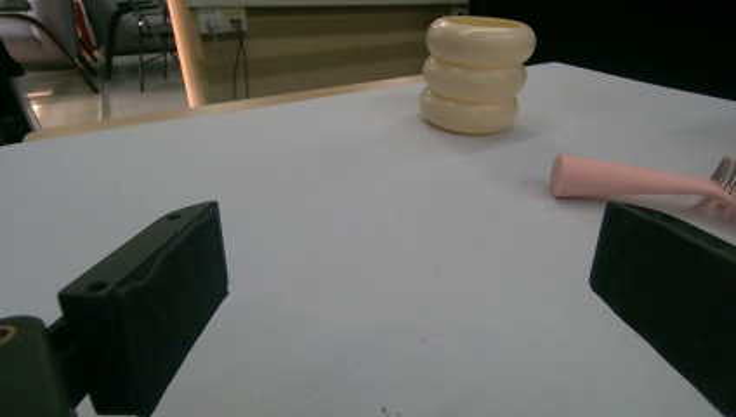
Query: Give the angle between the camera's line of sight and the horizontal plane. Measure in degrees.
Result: 33
